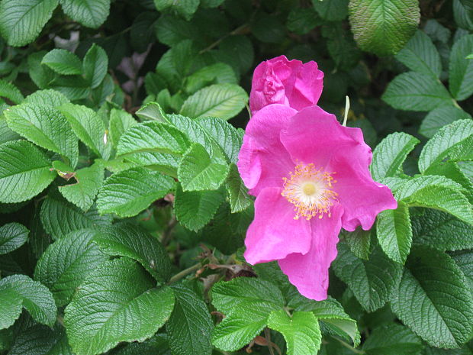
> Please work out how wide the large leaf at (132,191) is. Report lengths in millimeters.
20 mm
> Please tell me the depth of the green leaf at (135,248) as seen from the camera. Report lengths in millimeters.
379 mm
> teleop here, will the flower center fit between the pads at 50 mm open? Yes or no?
Yes
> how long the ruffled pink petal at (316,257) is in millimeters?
41 mm
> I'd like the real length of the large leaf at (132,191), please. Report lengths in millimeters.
35 mm
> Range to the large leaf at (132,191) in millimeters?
362 mm
